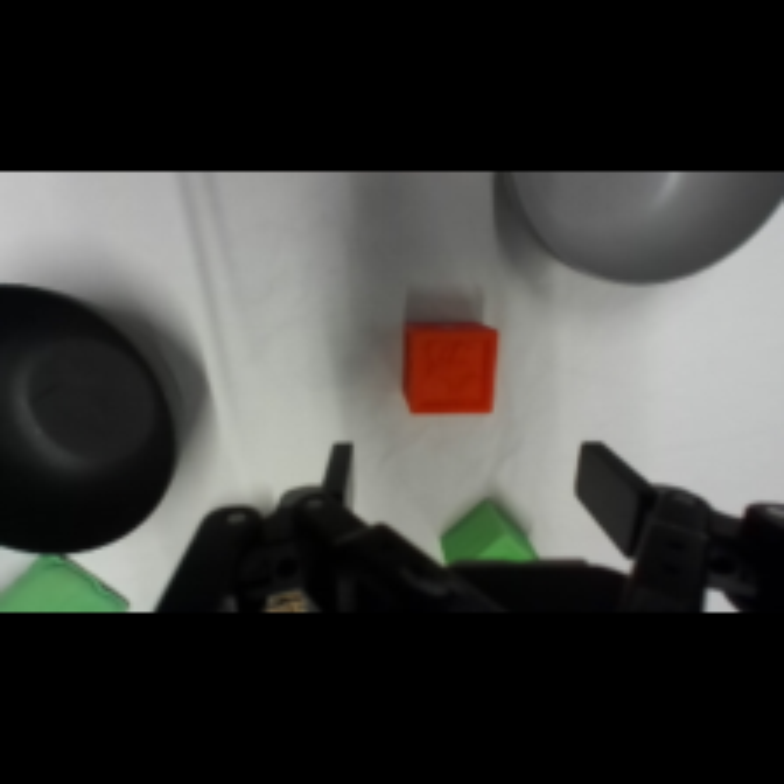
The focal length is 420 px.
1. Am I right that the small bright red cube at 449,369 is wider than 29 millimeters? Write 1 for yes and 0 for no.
1
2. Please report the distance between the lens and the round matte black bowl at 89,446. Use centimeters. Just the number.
32.5
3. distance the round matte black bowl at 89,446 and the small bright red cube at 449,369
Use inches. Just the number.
11.0
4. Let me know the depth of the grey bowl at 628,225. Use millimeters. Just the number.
302
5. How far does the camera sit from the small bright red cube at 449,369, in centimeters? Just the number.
27.3
